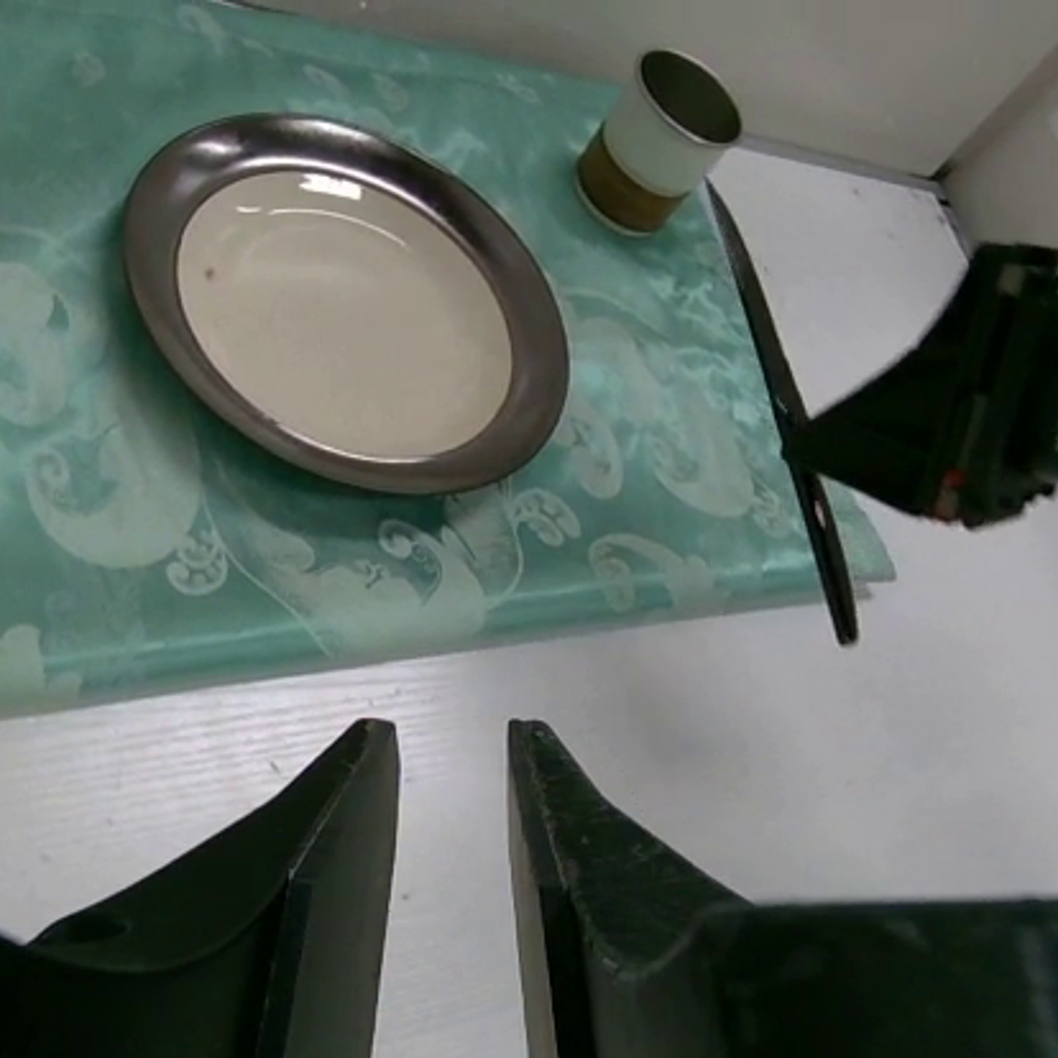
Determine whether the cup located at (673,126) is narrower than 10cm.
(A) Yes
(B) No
(A) Yes
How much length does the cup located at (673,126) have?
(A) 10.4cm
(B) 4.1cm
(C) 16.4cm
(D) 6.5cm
(A) 10.4cm
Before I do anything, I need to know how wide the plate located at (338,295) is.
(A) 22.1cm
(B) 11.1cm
(A) 22.1cm
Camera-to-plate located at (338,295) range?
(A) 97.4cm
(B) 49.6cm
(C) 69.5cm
(B) 49.6cm
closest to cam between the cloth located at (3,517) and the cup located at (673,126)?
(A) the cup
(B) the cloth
(B) the cloth
